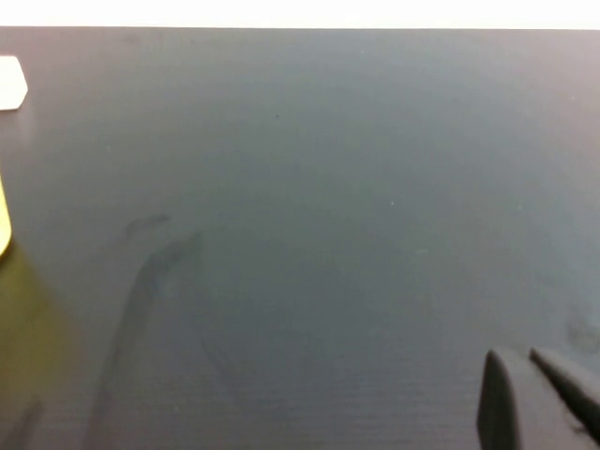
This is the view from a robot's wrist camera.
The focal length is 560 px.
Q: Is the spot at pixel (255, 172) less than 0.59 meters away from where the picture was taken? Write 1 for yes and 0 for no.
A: 1
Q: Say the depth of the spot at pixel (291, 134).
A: About 0.346 meters
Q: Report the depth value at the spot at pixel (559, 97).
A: About 0.391 meters
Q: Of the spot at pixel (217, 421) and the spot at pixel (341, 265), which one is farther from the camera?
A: The spot at pixel (341, 265)
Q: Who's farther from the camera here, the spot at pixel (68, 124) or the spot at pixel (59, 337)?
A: The spot at pixel (68, 124)
